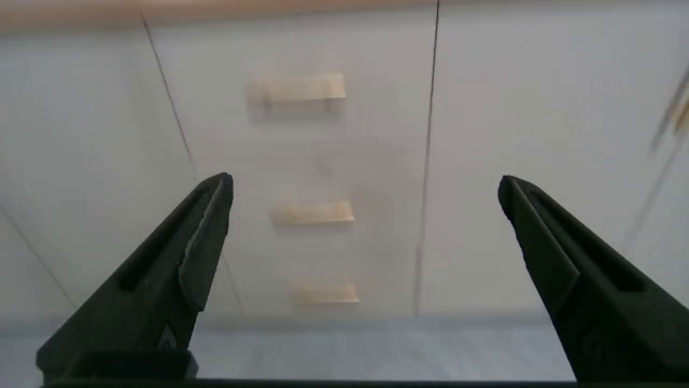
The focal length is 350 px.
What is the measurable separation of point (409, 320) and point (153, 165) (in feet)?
2.221

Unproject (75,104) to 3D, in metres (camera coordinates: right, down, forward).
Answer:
(-0.404, -0.138, 0.535)

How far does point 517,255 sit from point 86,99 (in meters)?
0.789

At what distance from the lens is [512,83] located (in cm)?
49.8

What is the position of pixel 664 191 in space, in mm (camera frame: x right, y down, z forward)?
(554, -5, 591)

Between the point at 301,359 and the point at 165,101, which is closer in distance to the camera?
the point at 165,101

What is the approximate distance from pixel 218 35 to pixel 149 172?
272 millimetres

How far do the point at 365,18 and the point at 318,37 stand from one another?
0.067 metres

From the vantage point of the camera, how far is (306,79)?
0.503 m

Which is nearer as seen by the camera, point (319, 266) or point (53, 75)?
point (53, 75)

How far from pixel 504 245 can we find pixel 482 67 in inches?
13.49

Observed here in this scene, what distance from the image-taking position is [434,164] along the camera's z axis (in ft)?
1.870

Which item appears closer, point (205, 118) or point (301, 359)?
point (205, 118)

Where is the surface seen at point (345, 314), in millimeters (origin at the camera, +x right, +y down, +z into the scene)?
(10, 268, 785)

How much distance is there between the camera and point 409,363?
2.616ft

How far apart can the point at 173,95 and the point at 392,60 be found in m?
0.322

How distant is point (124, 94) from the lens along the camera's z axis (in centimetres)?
52.2

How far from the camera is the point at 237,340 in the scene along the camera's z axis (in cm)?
88.8

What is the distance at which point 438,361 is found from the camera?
79.8 centimetres

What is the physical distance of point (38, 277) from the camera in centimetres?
79.0

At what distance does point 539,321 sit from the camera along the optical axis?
33.83 inches
